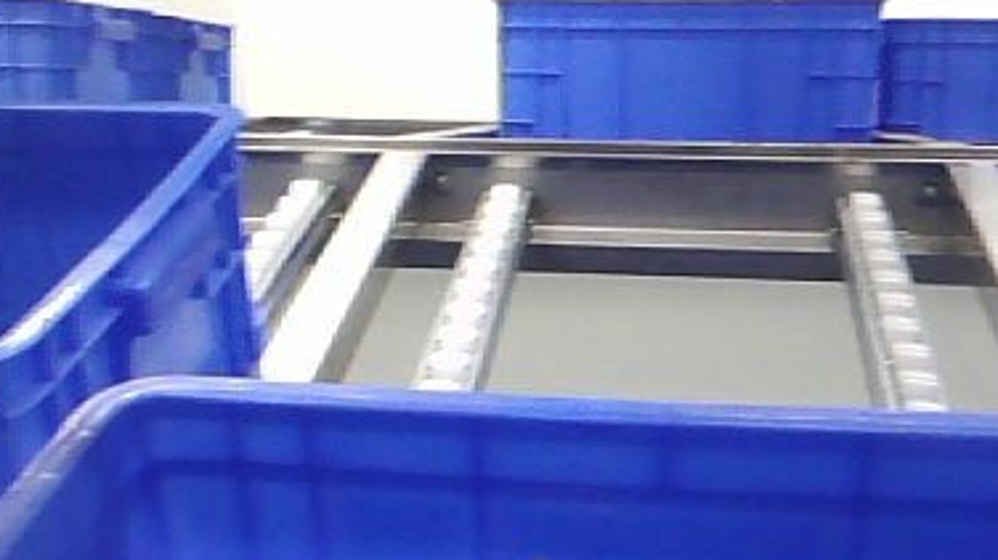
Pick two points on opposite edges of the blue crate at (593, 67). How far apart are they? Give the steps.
Physical size ≈ 42.0 cm
Edge pixels: (502, 70), (877, 70)
Apparent size = 877 - 502 = 375 px
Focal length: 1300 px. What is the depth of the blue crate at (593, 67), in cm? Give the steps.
Depth = focal length × physical size / apparent size = 1300 × 42.0 / 375 = 145.6 cm
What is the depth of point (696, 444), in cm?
46.9
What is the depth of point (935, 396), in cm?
80.3
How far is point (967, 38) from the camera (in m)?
1.76
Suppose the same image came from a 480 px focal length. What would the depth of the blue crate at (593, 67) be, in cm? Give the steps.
Depth = focal length × physical size / apparent size = 480 × 42.0 / 375 = 53.8 cm
